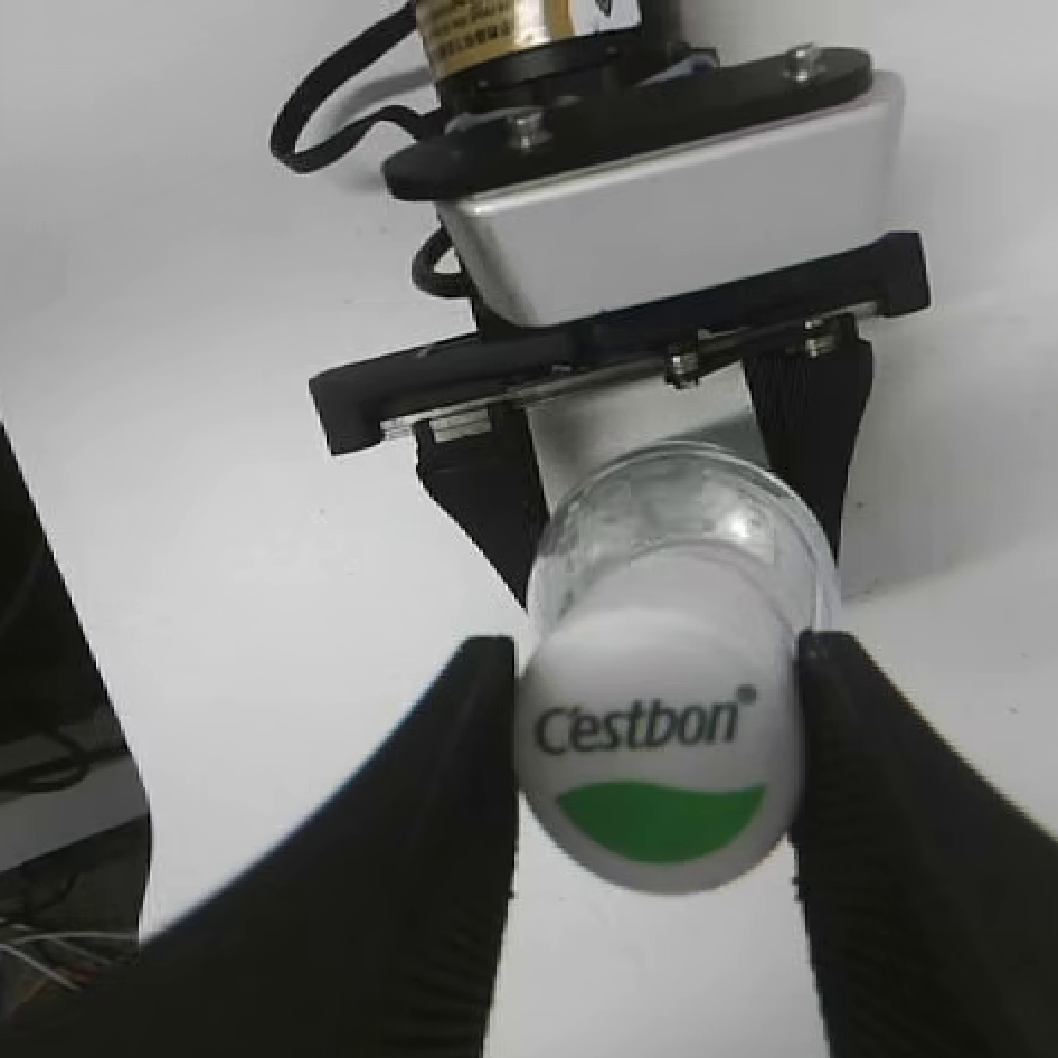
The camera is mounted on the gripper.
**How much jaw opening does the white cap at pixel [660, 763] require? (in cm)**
2.8 cm

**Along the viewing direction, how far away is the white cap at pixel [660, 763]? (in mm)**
107 mm

